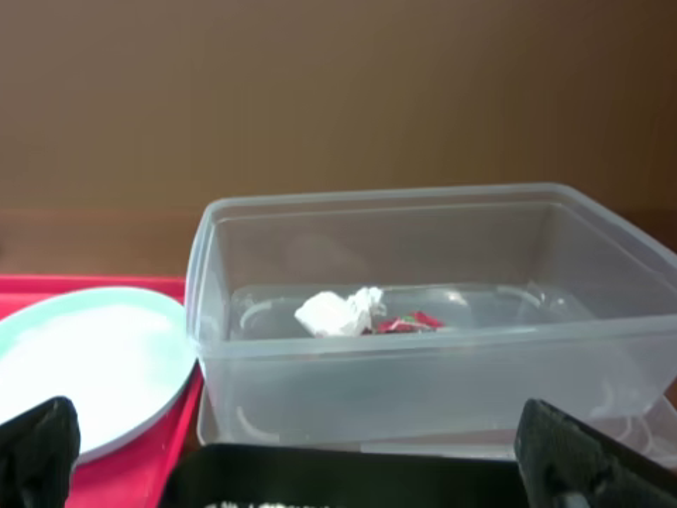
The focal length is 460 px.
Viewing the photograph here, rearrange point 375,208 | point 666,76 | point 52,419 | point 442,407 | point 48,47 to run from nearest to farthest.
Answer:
point 52,419, point 442,407, point 375,208, point 48,47, point 666,76

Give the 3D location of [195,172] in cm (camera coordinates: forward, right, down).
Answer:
(58.9, -18.9, -10.7)

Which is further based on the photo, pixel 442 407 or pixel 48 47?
pixel 48 47

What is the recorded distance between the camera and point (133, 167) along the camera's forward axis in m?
0.582

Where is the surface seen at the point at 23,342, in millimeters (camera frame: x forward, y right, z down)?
(357, -262, 74)

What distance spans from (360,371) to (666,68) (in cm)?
53.8

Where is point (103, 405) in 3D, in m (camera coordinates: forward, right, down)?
(0.305, -0.164, 0.106)

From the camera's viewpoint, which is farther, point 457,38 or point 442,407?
point 457,38

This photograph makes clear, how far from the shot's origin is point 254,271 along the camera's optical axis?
406 millimetres

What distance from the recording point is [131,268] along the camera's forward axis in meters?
0.475

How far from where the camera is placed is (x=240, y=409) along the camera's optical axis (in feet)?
0.875

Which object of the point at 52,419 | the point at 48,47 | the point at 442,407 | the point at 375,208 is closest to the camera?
the point at 52,419

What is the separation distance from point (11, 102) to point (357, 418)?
22.46 inches

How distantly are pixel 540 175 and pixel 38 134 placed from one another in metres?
0.649

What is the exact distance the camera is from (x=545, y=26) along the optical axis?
0.519 m

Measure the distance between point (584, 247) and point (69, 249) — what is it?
1.734 ft

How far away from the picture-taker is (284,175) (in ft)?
1.953

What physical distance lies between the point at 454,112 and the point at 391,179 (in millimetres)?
111

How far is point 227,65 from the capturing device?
0.525 metres

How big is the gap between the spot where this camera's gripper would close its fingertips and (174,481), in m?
0.177

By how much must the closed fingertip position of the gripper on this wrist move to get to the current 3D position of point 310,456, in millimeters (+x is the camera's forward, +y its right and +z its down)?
(150, -6, 74)

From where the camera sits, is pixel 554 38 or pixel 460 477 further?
pixel 554 38

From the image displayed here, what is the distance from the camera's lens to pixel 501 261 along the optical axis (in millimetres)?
438

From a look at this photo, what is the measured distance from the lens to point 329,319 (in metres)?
0.363

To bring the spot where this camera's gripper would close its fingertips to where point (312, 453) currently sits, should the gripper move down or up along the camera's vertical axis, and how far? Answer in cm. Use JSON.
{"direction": "down", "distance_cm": 7.3}

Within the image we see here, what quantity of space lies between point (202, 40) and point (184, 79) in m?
0.051

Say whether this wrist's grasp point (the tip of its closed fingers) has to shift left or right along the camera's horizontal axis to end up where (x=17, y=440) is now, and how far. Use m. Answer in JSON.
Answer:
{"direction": "left", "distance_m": 0.044}
